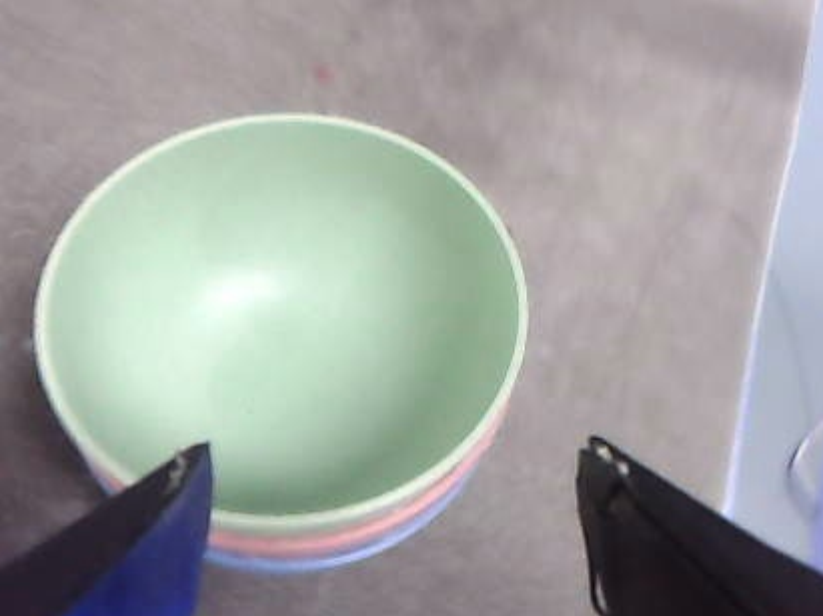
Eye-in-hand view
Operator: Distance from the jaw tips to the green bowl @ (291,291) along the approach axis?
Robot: 22 cm
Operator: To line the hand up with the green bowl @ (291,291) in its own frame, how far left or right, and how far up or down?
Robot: Left: 4 cm, down: 6 cm
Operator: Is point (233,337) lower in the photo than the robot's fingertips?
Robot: No
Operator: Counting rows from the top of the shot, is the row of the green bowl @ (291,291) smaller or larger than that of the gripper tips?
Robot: Smaller
